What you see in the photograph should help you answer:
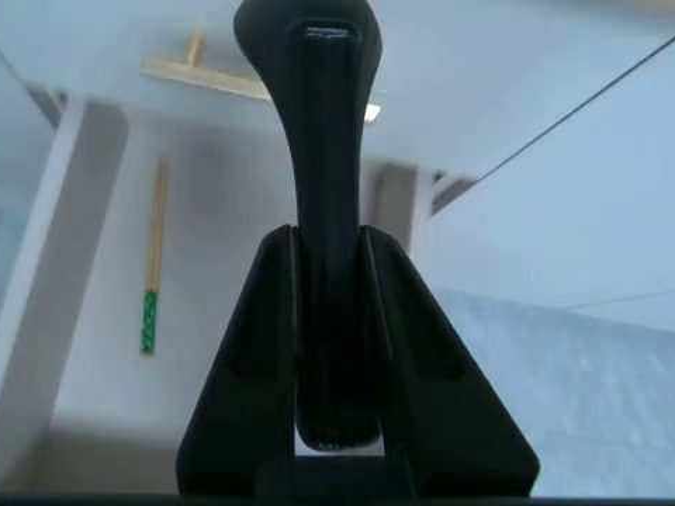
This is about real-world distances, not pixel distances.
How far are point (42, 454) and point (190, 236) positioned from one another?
0.927 ft

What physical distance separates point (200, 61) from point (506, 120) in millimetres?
213

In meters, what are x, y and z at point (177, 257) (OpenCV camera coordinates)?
(-0.191, 0.005, 0.534)

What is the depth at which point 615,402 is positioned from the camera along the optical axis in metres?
1.037

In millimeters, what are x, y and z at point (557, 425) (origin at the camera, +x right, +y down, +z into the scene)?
(455, 359, 997)

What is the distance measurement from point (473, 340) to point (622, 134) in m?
0.710

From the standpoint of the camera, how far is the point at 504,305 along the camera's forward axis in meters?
1.024

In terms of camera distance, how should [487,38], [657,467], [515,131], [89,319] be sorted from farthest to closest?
1. [657,467]
2. [89,319]
3. [515,131]
4. [487,38]

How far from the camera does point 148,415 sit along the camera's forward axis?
0.494m

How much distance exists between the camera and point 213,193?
1.781 ft

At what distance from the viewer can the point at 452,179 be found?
442 mm

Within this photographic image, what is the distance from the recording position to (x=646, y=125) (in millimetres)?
325

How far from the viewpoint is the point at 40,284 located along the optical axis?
377 mm

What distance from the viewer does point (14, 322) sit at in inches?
13.84

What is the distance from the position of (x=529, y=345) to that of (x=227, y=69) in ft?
3.029

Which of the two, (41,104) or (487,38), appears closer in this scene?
(487,38)

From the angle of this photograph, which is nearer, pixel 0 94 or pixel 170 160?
pixel 0 94

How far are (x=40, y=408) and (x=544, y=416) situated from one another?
937 millimetres

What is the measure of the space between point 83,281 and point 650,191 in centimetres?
57.0

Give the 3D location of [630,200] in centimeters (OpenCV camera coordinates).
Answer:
(27.5, -5.0, 45.7)

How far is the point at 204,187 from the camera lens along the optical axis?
54.1 cm

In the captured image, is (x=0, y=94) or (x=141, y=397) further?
(x=141, y=397)

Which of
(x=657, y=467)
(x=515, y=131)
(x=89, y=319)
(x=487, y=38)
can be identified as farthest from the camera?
(x=657, y=467)
